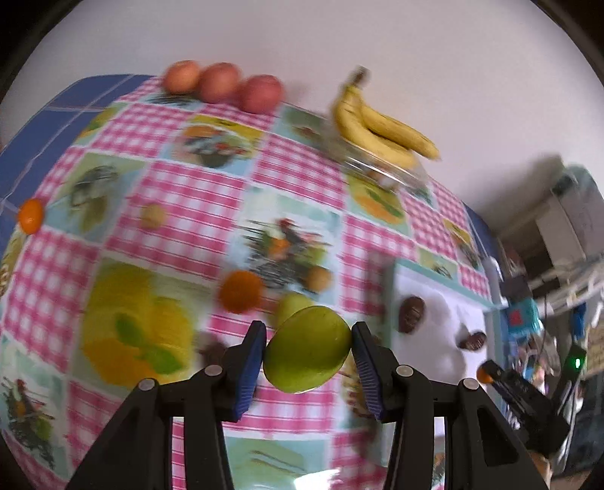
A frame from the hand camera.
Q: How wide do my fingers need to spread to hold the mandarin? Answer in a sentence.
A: To fit around the mandarin, the fingers should spread 36 mm.
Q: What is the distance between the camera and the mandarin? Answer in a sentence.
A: The camera is separated from the mandarin by 171 mm.
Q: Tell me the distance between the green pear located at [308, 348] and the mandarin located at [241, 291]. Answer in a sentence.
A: As the crow flies, the green pear to the mandarin is 88 mm.
